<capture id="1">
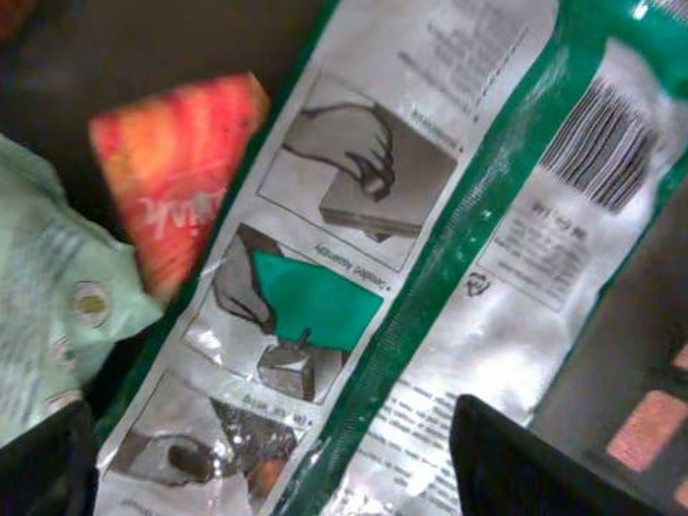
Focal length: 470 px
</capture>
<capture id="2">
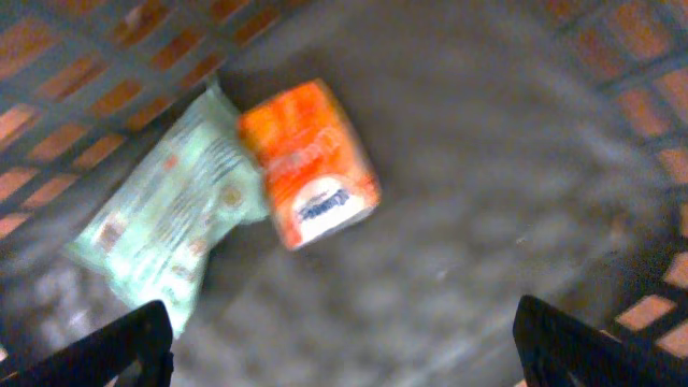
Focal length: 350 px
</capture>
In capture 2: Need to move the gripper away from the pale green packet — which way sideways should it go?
right
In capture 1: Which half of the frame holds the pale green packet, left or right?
left
